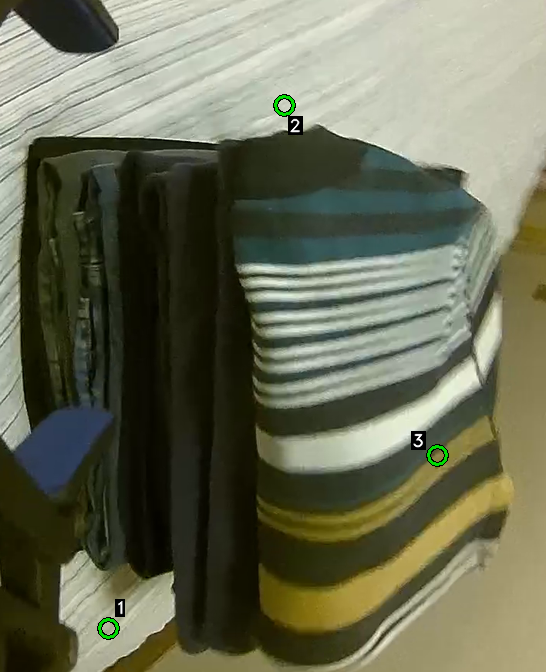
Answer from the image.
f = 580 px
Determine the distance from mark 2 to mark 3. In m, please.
About 0.383 m, straight-line.

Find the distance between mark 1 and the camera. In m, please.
Approximately 0.518 m.

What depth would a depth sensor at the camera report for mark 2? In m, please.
0.554 m from the camera.

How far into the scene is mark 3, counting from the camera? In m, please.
Roughly 0.341 m.

